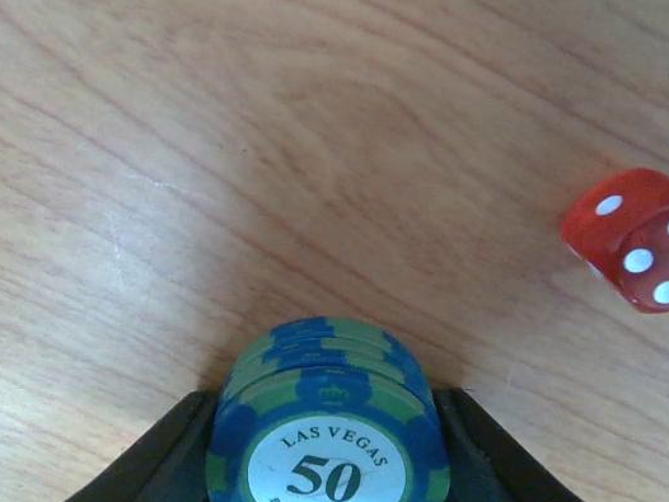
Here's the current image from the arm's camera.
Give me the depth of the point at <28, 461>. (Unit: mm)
Around 102 millimetres.

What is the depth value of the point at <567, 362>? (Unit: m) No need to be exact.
Around 0.09 metres.

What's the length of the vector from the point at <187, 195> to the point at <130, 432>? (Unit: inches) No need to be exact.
Around 2 inches.

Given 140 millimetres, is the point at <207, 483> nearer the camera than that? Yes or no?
Yes.

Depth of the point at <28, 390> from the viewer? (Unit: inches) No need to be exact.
Around 4 inches.

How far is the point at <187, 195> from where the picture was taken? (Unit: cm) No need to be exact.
Around 8 centimetres.

